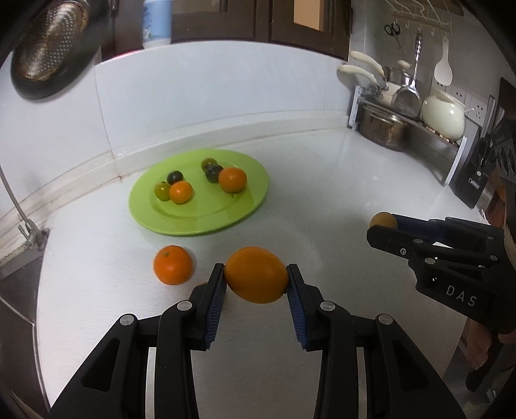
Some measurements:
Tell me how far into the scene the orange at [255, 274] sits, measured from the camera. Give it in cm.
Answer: 9.4 cm
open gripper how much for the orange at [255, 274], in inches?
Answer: 1.3 in
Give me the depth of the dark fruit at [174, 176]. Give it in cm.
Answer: 28.6 cm
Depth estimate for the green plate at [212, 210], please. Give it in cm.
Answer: 26.3 cm
